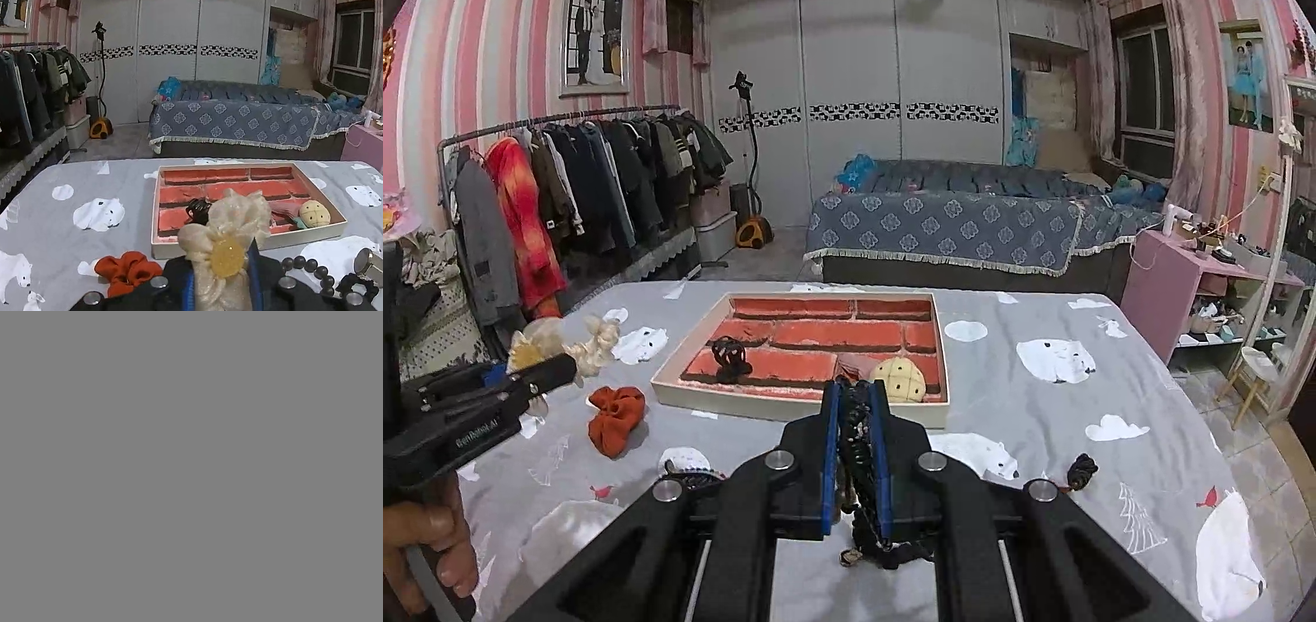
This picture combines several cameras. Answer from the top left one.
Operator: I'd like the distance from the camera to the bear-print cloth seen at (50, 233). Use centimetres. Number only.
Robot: 33.4
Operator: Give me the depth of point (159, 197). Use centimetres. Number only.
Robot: 43.3
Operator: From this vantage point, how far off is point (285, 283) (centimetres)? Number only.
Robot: 6.5
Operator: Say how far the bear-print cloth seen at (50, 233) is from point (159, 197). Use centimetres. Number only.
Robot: 22.9
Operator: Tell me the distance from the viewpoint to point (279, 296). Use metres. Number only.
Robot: 0.062
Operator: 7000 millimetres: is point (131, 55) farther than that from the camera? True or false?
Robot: False
